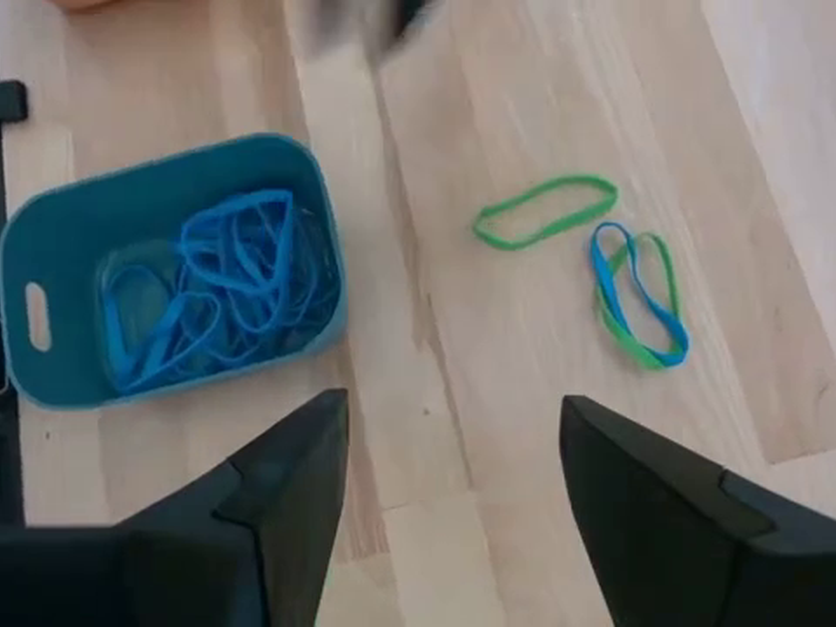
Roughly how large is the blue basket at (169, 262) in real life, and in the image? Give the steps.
Actual span ≈ 15.7 cm
Opposite edges: (2, 311), (335, 233)
Span in the image = √((335 − 2)² + (311 − 233)²) = 342 px
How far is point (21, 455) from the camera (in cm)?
29.9
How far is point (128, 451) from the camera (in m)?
0.29
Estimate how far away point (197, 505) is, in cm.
6.2
